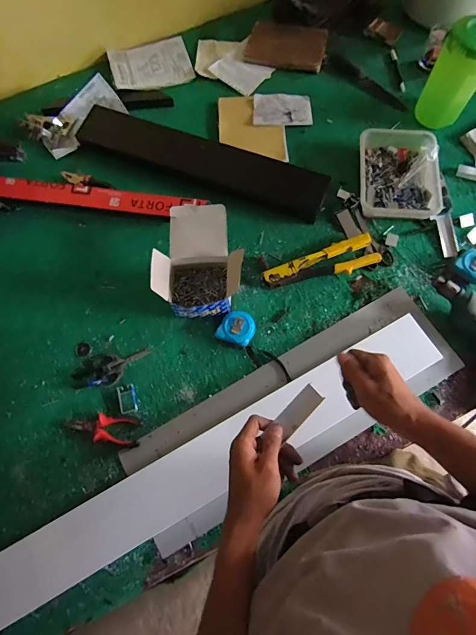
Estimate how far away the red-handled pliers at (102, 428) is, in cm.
68.5
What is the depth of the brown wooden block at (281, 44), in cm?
96.7
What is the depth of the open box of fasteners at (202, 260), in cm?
72.6
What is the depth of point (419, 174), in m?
0.781
